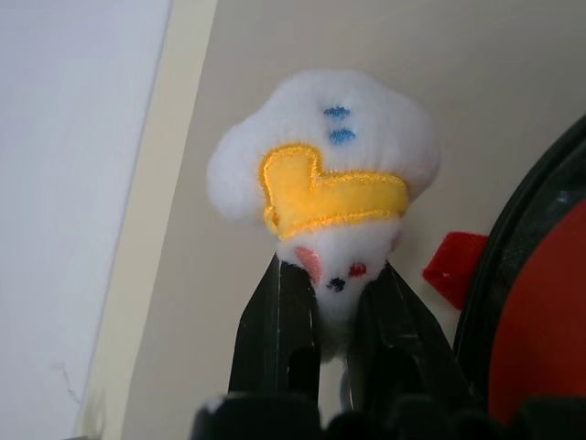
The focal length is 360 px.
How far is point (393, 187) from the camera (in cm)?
6.9
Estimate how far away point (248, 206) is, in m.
0.075
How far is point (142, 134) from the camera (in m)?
0.359
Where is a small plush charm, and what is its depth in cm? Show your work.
Position in the image: (328, 165)
Edges: (215, 152), (395, 244)
Apparent size = sqrt((395 - 215)^2 + (244 - 152)^2) = 202 px
True size: about 4.2 cm
Distance = focal length * true size / apparent size = 360 * 4.2 / 202 = 7.5 cm
